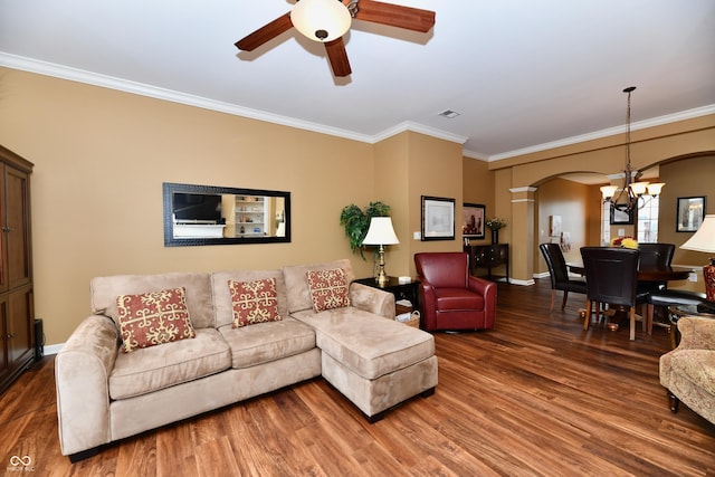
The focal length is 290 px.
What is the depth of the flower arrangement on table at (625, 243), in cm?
369.1
